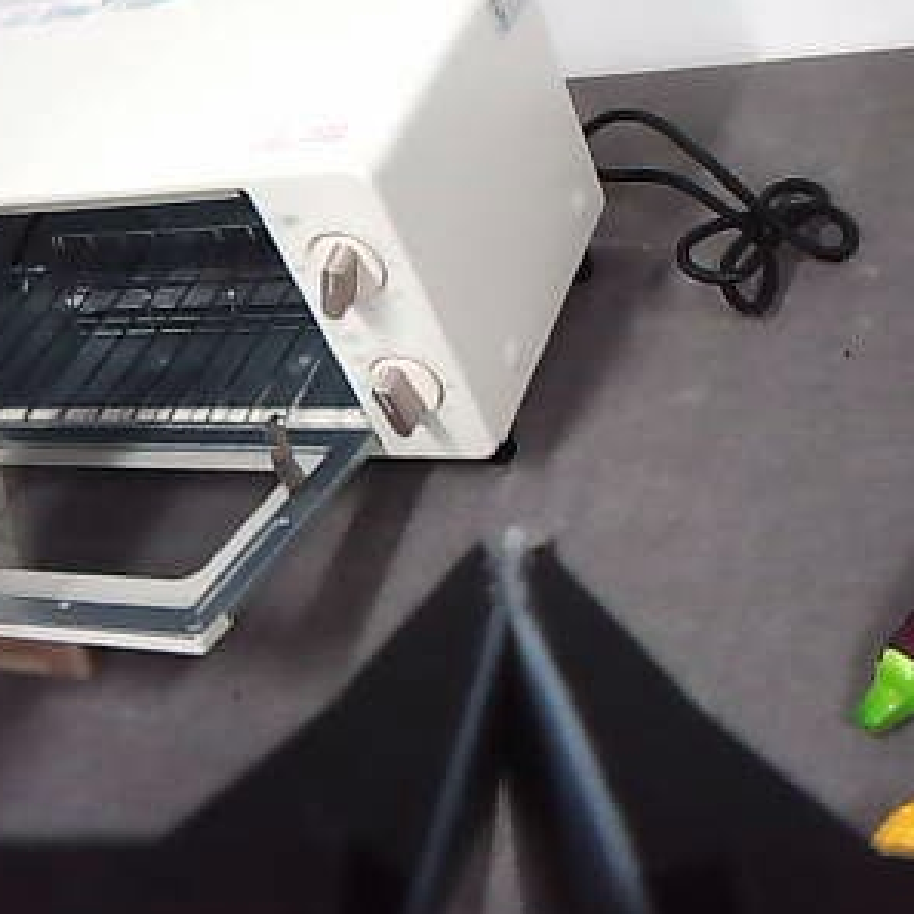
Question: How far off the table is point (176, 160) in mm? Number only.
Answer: 204

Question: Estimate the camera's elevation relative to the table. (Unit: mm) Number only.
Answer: 481

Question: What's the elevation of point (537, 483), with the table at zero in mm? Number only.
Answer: 0

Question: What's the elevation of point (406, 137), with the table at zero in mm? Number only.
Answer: 193

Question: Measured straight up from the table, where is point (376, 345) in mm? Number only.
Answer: 107

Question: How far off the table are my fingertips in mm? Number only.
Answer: 382

